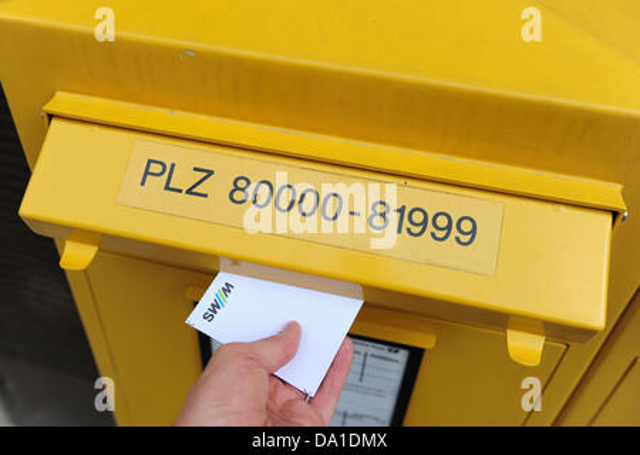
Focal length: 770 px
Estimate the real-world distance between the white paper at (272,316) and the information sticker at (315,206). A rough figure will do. In the real scene, the white paper at (272,316) and the information sticker at (315,206) are separated by 9 cm, point to point.
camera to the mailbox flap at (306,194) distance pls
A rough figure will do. The range from the camera to the mailbox flap at (306,194) is 53 cm.
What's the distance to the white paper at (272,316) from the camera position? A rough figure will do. From the viewpoint of this photo, the white paper at (272,316) is 57 cm away.
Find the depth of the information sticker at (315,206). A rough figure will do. In this image, the depth of the information sticker at (315,206) is roughly 53 cm.
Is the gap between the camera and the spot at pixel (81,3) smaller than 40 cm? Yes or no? No.
